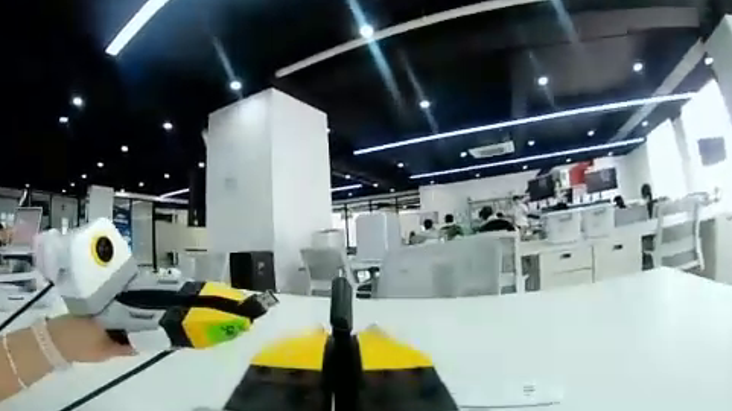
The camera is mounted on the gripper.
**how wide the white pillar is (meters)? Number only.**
1.45

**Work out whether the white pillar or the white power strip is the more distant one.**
white pillar

